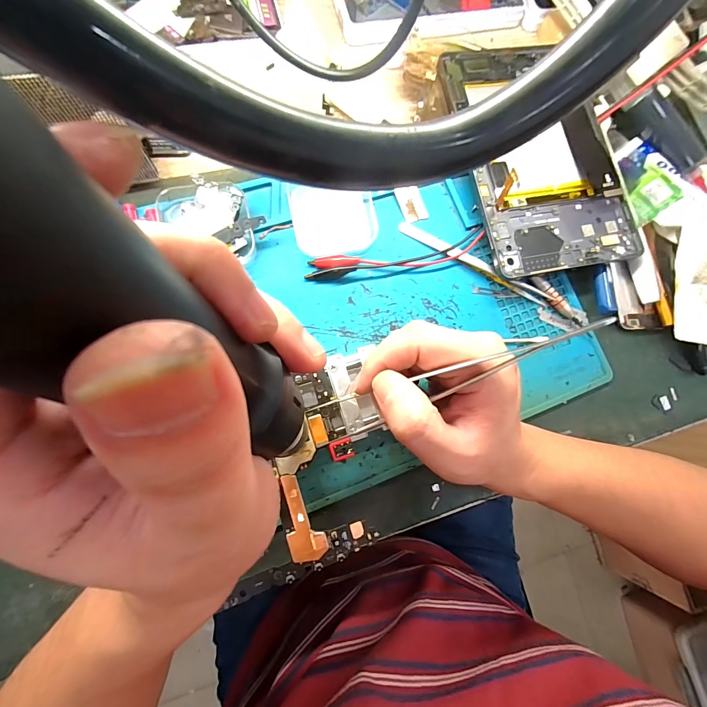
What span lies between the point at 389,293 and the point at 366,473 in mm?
137

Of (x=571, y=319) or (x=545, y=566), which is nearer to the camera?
(x=571, y=319)

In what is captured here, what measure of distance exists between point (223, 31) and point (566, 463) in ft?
1.379

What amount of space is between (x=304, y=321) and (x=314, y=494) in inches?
4.90

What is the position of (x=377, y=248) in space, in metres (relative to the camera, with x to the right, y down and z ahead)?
(0.020, -0.085, 0.269)

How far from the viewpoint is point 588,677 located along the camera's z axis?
0.206m

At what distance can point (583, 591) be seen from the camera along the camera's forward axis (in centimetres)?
97.5

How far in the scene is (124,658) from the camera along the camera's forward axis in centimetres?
12.1

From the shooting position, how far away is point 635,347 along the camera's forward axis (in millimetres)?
281

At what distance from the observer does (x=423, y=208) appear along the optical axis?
0.908ft

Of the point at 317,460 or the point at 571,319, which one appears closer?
the point at 317,460

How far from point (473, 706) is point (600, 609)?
113.6 centimetres

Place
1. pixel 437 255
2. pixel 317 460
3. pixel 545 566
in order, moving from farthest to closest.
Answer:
pixel 545 566, pixel 437 255, pixel 317 460

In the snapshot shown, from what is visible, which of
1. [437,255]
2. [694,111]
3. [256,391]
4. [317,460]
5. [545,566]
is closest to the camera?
[256,391]

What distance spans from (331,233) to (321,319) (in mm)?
68

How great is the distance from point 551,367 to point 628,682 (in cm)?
20.0

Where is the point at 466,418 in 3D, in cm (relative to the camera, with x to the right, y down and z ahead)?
(5.6, 3.2, 16.6)

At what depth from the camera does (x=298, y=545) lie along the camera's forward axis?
0.199m

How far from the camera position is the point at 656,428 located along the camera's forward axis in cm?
27.1

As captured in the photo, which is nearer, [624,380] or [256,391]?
[256,391]

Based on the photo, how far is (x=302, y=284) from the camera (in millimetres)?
255

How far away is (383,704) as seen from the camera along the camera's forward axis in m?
0.204

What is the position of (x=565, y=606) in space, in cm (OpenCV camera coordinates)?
(61.7, 73.3, 96.8)
